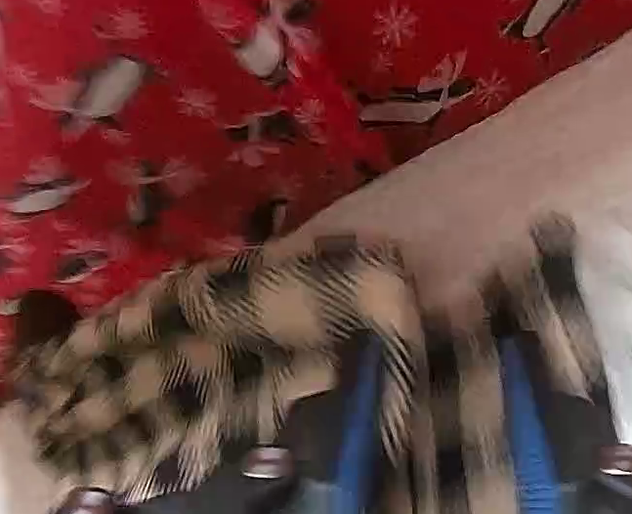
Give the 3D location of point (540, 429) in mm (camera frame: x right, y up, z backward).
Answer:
(35, -29, -90)

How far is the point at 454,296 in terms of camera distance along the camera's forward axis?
167 mm

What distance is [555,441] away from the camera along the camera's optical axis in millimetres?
86

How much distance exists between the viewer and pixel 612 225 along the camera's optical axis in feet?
0.439

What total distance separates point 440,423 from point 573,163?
0.079m

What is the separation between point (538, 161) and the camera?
162 millimetres

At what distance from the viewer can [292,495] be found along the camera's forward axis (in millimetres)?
83

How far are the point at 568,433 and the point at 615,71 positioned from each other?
113mm

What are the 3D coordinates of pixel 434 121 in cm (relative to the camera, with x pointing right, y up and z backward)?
(4.2, 4.9, -21.1)

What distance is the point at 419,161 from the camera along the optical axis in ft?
0.680

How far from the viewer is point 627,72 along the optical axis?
14.6 centimetres

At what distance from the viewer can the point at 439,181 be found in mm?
192

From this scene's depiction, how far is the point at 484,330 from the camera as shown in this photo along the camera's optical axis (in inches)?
6.02

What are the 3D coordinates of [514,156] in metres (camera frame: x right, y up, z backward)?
(0.059, 0.030, -0.170)

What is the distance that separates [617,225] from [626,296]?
0.019 m
